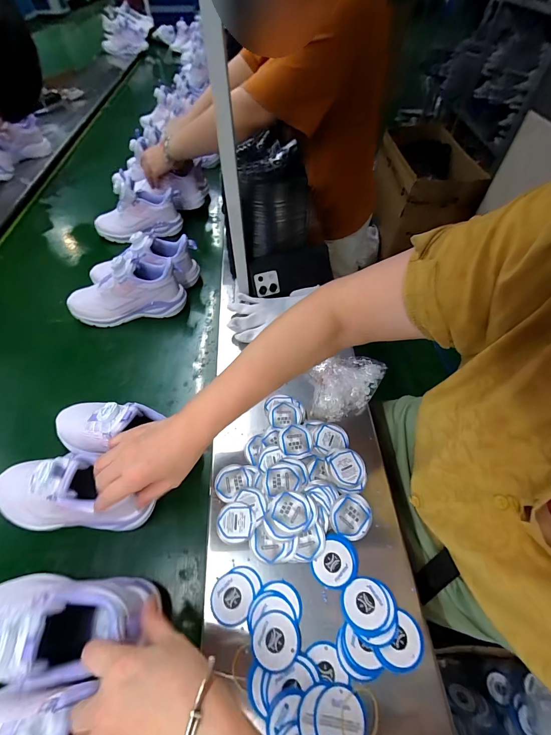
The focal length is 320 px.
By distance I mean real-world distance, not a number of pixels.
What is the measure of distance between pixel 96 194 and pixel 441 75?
6.120 feet

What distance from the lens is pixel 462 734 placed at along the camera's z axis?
53.6 centimetres

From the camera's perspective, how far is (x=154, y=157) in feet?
2.33

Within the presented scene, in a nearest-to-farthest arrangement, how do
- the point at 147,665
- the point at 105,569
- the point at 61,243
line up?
the point at 147,665
the point at 105,569
the point at 61,243

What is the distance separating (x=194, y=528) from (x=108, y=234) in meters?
0.71

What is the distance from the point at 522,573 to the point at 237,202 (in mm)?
549

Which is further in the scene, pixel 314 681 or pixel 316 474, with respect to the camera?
pixel 316 474

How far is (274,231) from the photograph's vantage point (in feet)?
1.92

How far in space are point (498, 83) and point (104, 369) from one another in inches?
65.28

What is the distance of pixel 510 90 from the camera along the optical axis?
1149 mm

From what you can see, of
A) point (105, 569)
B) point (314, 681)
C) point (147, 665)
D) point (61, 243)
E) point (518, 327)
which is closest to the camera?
point (518, 327)

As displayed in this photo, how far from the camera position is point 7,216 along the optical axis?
0.84 m

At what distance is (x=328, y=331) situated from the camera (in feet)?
1.14

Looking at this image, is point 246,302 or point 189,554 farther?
point 246,302

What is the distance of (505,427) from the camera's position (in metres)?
0.25

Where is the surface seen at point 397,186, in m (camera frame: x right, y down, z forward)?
(0.588, -0.867, 1.524)

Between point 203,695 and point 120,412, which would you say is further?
point 120,412

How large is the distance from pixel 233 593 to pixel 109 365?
0.42 metres

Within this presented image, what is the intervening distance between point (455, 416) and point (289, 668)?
0.29 metres

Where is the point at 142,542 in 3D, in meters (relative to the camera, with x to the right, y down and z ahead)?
(-0.171, 0.223, 0.406)

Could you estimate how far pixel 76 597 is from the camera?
0.31m

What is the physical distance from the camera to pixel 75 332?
0.61 metres

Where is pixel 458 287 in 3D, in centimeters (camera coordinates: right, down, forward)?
(13.6, -5.9, 23.6)
